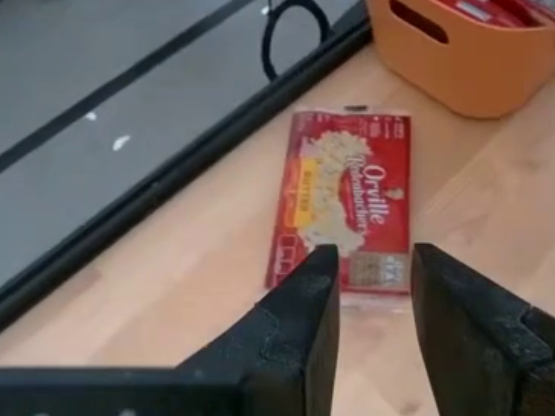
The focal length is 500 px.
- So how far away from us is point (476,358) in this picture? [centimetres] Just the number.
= 6.9
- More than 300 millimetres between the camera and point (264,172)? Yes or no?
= yes
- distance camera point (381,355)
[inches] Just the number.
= 13.1
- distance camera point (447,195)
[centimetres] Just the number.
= 38.1
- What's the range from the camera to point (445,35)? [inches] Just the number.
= 14.2
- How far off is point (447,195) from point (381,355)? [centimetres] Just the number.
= 13.7
